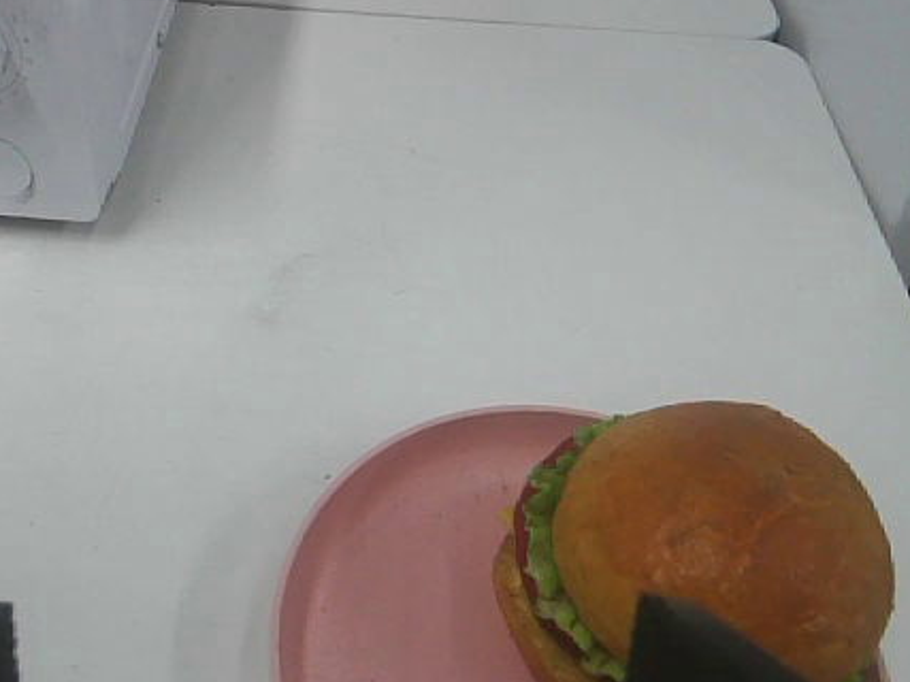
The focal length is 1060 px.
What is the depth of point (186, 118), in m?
0.611
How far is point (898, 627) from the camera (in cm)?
40.8
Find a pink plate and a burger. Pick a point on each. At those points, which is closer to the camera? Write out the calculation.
Pink plate: at (384, 657), depth ≈ 38.3 cm
Burger: at (700, 553), depth ≈ 30.3 cm
Compare the depths: 30.3 < 38.3
Answer: burger
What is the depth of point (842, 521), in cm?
30.3
